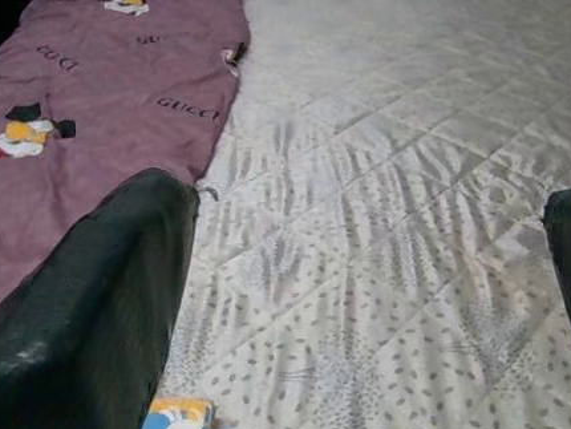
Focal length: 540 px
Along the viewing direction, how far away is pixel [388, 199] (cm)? That's 65.7cm.
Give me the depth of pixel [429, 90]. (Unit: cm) I'd estimate 86.3cm.
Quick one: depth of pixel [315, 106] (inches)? Depth: 33.0in.
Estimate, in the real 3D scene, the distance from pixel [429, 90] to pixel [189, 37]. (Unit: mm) I'd say 441mm.
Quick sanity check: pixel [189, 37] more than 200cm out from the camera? no
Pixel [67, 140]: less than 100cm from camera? yes
